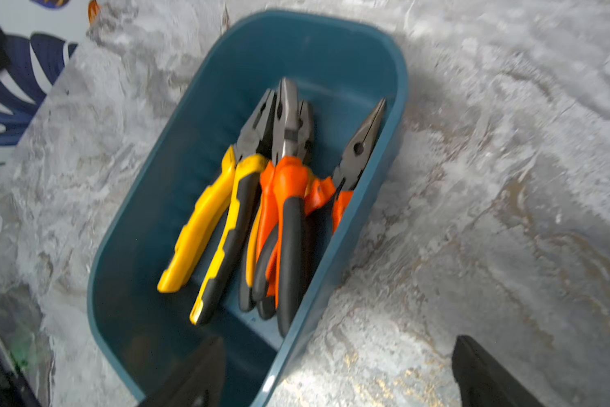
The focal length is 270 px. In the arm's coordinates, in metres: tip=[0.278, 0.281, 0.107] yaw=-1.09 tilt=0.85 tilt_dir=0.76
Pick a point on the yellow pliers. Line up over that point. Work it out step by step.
Yellow pliers: at (232, 193)
Spot straight below the gripper: (386, 329)
Error right in the picture ≈ -0.108 m
Error up in the picture ≈ 0.089 m
Picture right, in the arm's axes = (cos(yaw), sin(yaw)) = (cos(-1.09), sin(-1.09)) = (0.462, -0.887)
Picture up, in the arm's axes = (-sin(yaw), cos(yaw)) = (0.887, 0.462)
Move = error right × picture right + error up × picture up = -0.108 × (0.462, -0.887) + 0.089 × (0.887, 0.462) = (0.029, 0.137) m
New position = tip + move = (0.278, 0.281) + (0.029, 0.137) = (0.307, 0.418) m
Distance to move = √(0.029² + 0.137²) = 0.140 m
Lined up before moving (within 0.02 m)? 0.140 ≥ 0.02, so no
